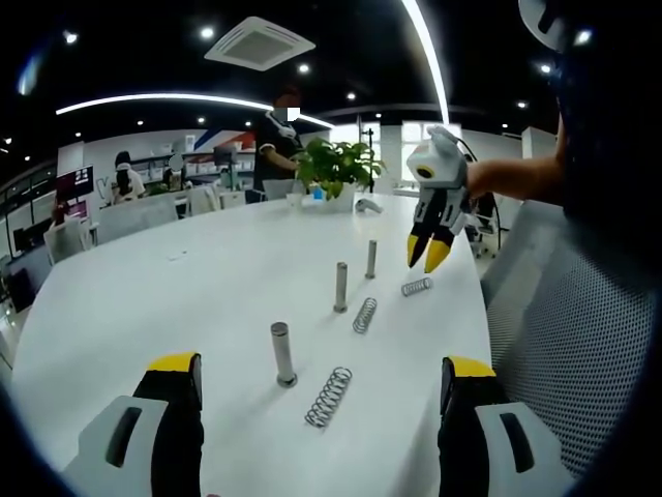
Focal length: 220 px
the spot at (381, 434) camera range (inches) ... 4.3
the spot at (186, 135) depth estimate (inches) ... 135.4
the spot at (410, 362)/the spot at (224, 182) closer to camera ... spot at (410, 362)
distance between the spot at (423, 205) and the spot at (458, 383) (inches) ... 11.4
3D distance between the spot at (381, 434) and the spot at (410, 362) (inches) ... 3.0
the spot at (423, 205) depth value (inches) ... 12.1
